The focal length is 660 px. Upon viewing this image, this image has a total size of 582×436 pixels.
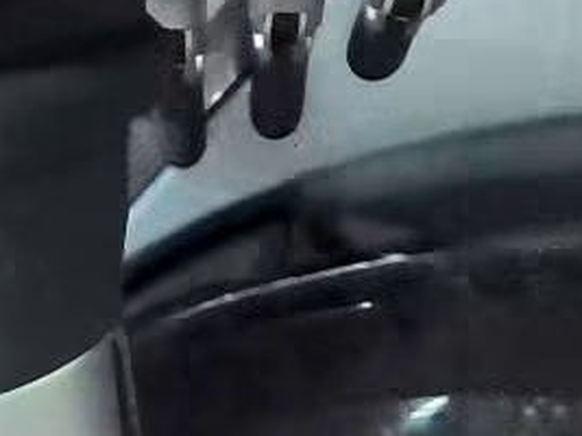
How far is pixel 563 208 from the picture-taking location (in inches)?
5.72

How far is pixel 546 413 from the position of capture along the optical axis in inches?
6.24

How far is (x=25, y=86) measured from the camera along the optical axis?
0.166 ft

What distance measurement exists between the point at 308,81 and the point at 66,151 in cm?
9.0

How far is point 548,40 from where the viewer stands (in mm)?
129

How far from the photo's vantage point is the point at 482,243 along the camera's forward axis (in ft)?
0.48

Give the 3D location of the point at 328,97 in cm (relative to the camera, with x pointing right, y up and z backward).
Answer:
(0.7, 2.5, -14.1)

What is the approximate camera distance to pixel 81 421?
0.07 m

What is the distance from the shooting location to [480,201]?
146 mm

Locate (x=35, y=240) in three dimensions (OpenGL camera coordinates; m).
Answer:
(-0.023, -0.002, -0.057)

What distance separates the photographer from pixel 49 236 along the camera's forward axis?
0.189 feet

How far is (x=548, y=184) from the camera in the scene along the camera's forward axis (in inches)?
5.66

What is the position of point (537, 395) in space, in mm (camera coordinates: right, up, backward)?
(53, -39, -157)
